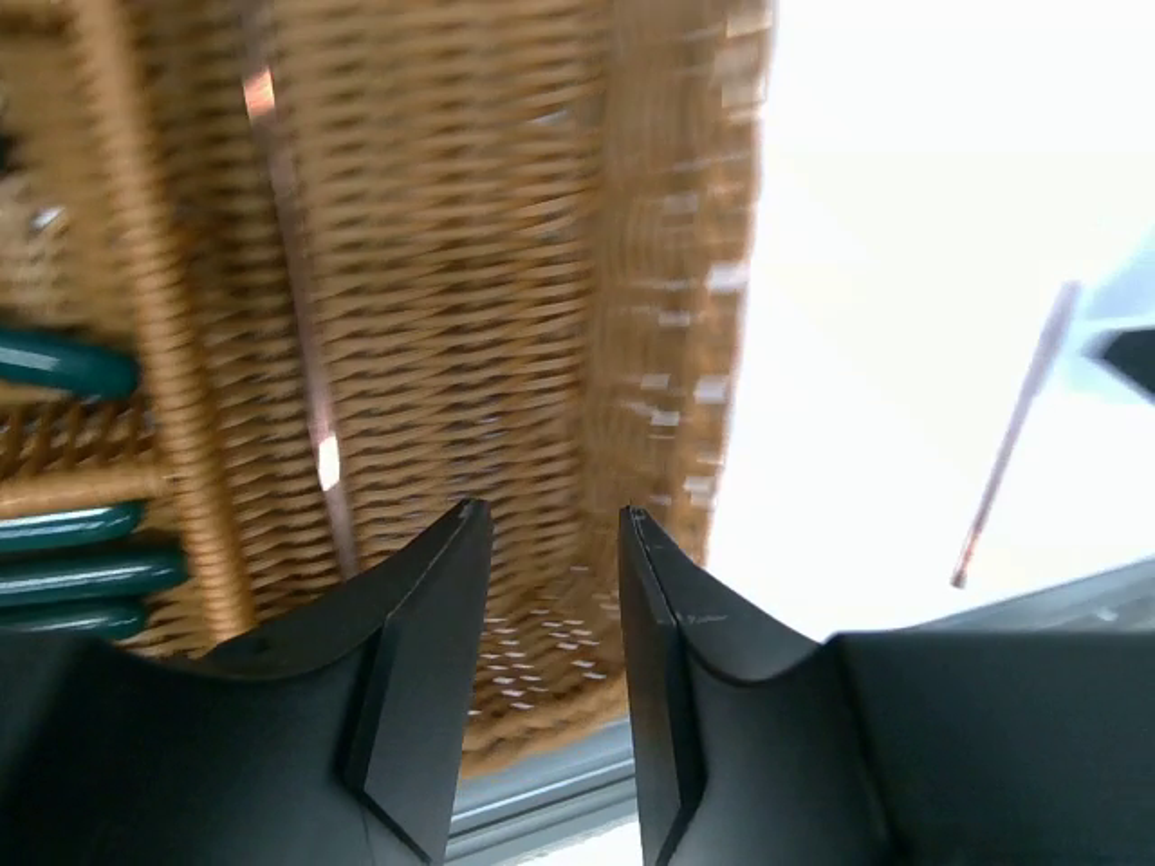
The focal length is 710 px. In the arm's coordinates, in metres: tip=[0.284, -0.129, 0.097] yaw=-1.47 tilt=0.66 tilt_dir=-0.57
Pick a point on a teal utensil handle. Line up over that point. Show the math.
Teal utensil handle: pixel (33, 359)
Spot straight below the gripper: (450, 411)
Gap right in the picture ≈ -0.094 m
Gap up in the picture ≈ 0.030 m
Picture right, in the arm's axes = (cos(yaw), sin(yaw)) = (cos(-1.47), sin(-1.47)) = (0.101, -0.995)
Picture up, in the arm's axes = (-sin(yaw), cos(yaw)) = (0.995, 0.101)
Move = gap right * picture right + gap up * picture up = -0.094 * (0.101, -0.995) + 0.030 * (0.995, 0.101) = (0.020, 0.097) m
Target = tip + move = (0.284, -0.129) + (0.020, 0.097) = (0.304, -0.032) m
Distance to move = sqrt(0.020^2 + 0.097^2) = 0.099 m
Lined up to begin with (within 0.02 m)? 0.099 >= 0.02, so no
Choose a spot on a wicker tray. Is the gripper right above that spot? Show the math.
Wicker tray: pixel (527, 172)
Spot straight below the gripper: (450, 411)
Gap right in the picture ≈ 0.026 m
Gap up in the picture ≈ 0.067 m
Picture right, in the arm's axes = (cos(yaw), sin(yaw)) = (cos(-1.47), sin(-1.47)) = (0.101, -0.995)
Picture up, in the arm's axes = (-sin(yaw), cos(yaw)) = (0.995, 0.101)
Move = gap right * picture right + gap up * picture up = 0.026 * (0.101, -0.995) + 0.067 * (0.995, 0.101) = (0.069, -0.019) m
Target = tip + move = (0.284, -0.129) + (0.069, -0.019) = (0.353, -0.148) m
Distance to move = sqrt(0.069^2 + (-0.019)^2) = 0.072 m
Lined up (within 0.02 m)? 0.072 >= 0.02, so no
